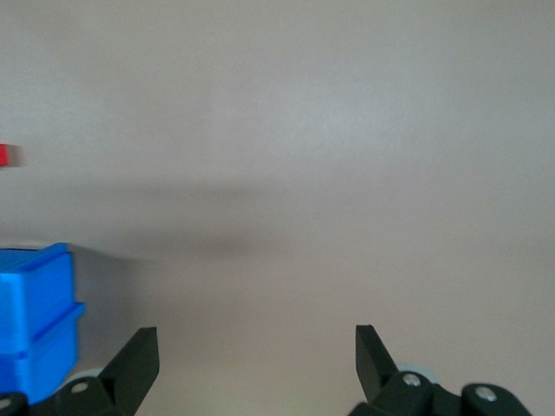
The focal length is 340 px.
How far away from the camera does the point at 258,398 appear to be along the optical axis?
67.4 centimetres

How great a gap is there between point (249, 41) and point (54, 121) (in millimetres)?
359

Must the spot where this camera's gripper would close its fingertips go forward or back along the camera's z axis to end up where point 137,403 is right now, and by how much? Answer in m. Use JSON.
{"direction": "back", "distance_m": 0.038}

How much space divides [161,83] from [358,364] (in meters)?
0.547

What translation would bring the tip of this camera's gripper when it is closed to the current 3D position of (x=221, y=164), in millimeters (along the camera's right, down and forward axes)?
(-90, -138, 422)

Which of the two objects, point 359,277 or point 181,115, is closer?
point 181,115

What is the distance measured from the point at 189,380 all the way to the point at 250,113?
0.531 metres

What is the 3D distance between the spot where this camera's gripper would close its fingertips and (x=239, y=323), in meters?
0.508

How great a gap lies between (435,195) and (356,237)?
0.158 metres

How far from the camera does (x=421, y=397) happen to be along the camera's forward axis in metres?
0.096

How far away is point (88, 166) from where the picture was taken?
58.4 centimetres

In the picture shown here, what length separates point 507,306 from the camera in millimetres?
639

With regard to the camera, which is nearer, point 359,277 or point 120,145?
point 120,145

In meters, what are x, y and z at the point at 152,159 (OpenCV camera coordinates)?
(-0.222, -0.088, 0.582)

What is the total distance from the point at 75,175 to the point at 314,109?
0.434 metres

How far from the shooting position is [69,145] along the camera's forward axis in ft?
1.890

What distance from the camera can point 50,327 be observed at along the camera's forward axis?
544 mm

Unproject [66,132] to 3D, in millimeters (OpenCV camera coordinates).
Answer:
(-367, -133, 572)

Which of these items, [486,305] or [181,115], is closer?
[181,115]

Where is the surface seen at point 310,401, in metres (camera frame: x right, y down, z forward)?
(0.063, 0.391, 0.676)

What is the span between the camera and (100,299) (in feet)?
2.070

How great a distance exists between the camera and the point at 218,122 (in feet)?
1.875

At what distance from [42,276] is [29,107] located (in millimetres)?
285

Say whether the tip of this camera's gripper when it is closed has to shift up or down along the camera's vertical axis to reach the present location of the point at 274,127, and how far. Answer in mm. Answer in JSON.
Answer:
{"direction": "up", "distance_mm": 199}

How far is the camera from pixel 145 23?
54.0 centimetres
